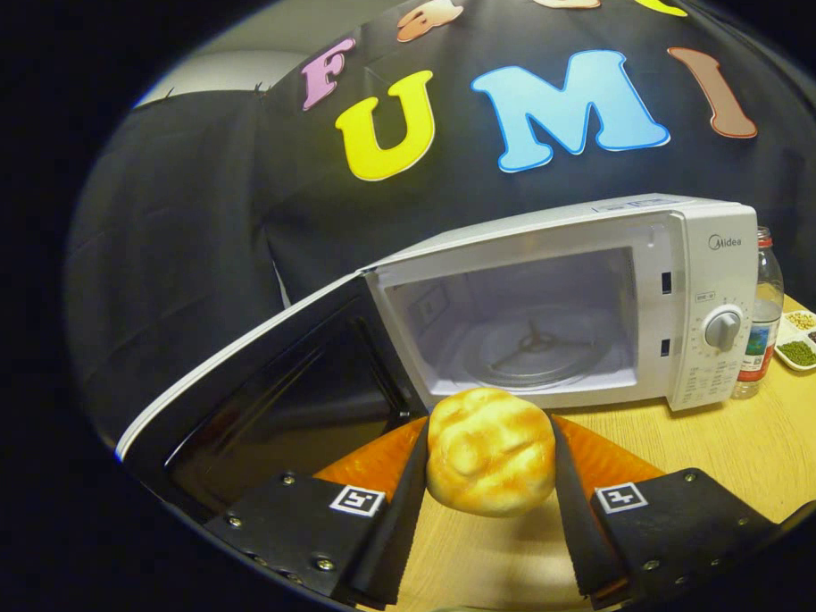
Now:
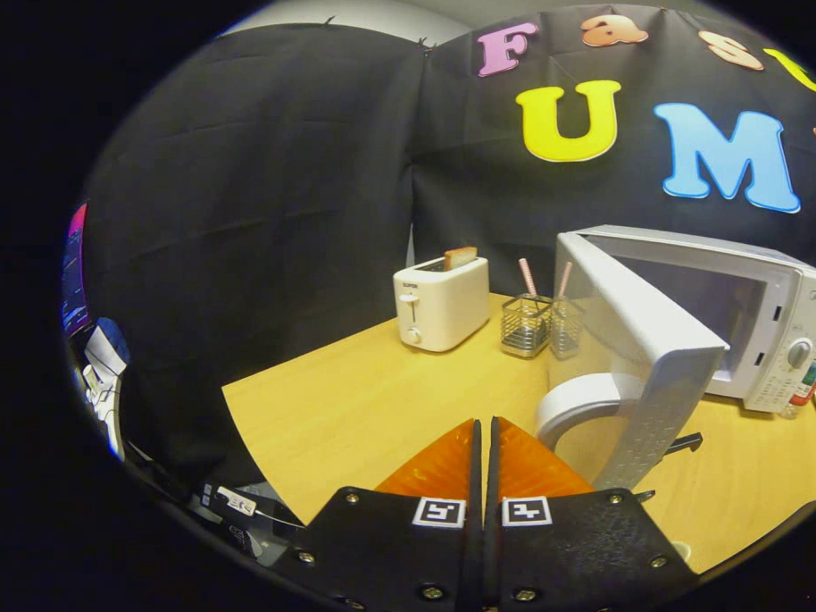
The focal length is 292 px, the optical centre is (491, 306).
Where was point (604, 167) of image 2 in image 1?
[434, 167]
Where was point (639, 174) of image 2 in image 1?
[472, 162]
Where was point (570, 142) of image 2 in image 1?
[392, 152]
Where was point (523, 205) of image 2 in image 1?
[367, 235]
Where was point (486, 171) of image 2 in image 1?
[324, 211]
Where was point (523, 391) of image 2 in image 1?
hidden
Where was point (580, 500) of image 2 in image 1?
on the gripper
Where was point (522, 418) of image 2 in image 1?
hidden
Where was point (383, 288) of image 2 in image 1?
hidden
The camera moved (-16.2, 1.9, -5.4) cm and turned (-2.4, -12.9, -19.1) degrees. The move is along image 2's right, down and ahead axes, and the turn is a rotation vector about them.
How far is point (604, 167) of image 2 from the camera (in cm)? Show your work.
Same point in image 1: (434, 167)
Lens distortion: too large to triangulate
Depth: about 61.6 cm
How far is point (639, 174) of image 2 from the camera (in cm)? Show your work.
Same point in image 1: (472, 162)
Lens distortion: too large to triangulate
Depth: about 57.4 cm
